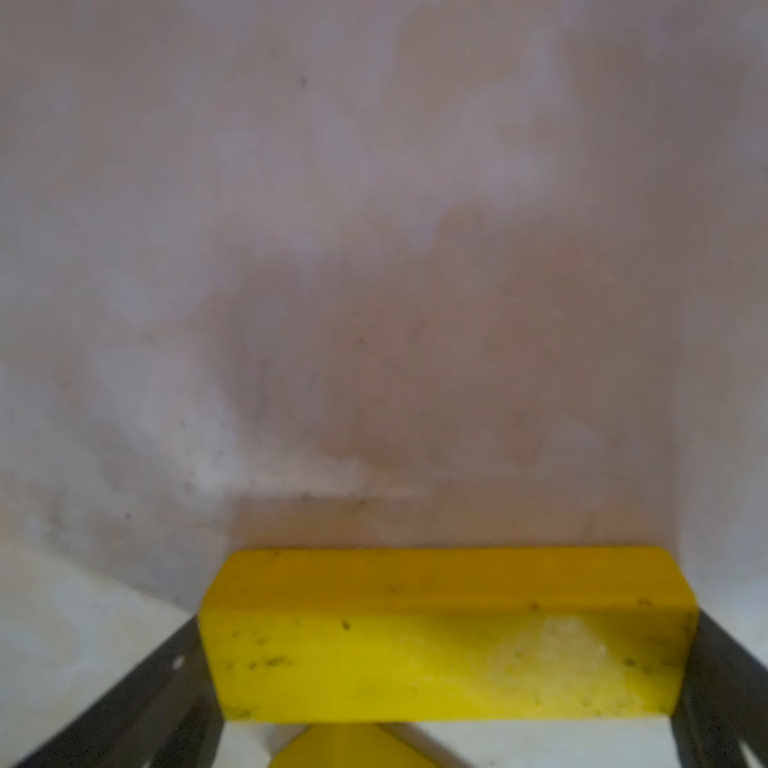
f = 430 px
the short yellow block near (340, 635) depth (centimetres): 8
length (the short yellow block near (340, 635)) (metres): 0.09
